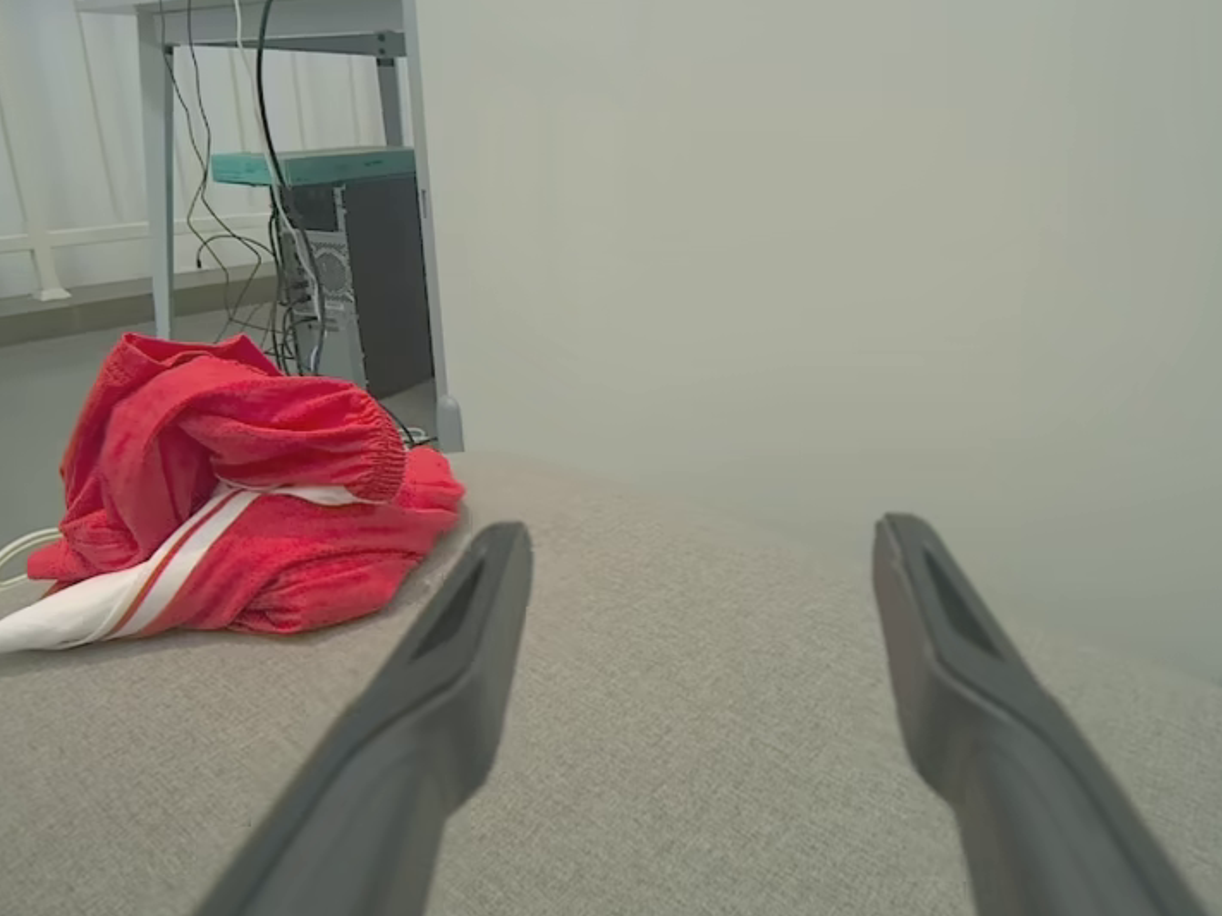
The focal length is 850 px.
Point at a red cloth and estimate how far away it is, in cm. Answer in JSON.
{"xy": [198, 420], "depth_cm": 36.4}
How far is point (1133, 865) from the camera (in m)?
0.061
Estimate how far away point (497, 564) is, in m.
0.096
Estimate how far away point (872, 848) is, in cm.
27.5
